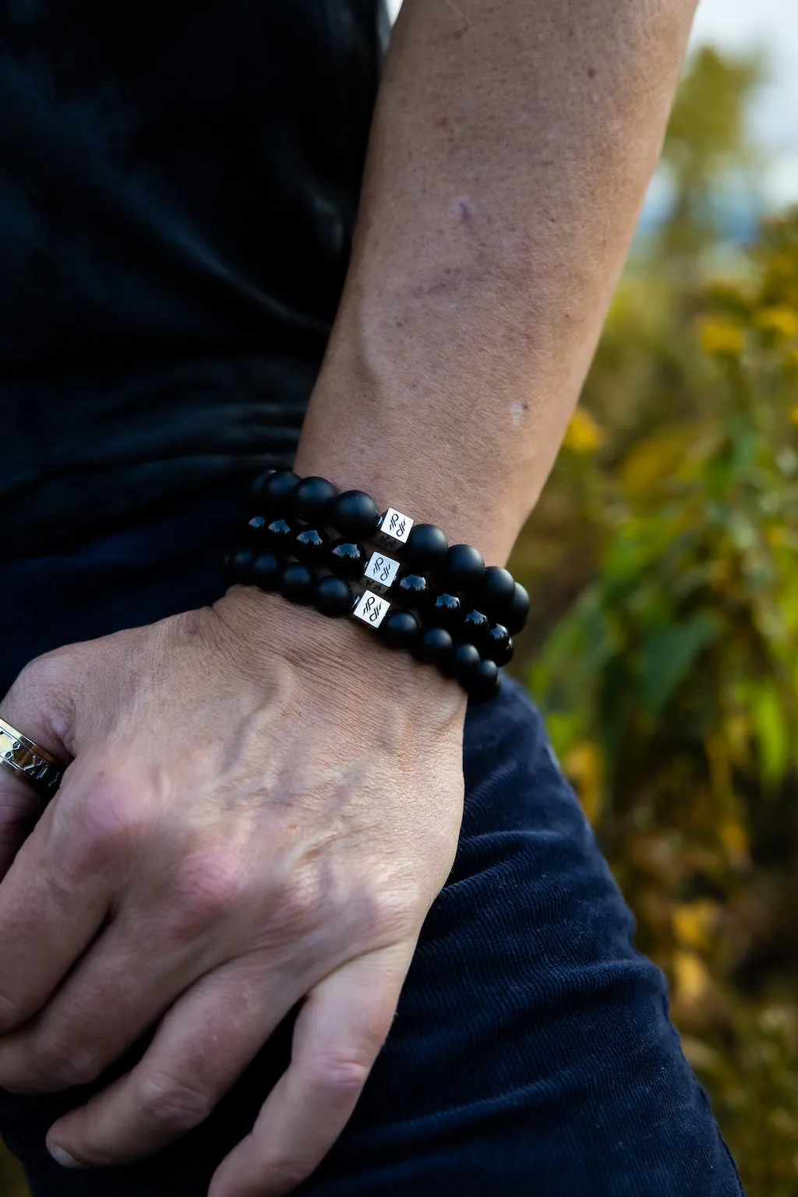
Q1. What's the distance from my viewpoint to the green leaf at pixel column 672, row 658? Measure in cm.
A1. 64.4 centimetres

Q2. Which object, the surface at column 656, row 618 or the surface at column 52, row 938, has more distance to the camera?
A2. the surface at column 656, row 618

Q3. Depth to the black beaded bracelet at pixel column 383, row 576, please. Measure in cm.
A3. 38.8 centimetres

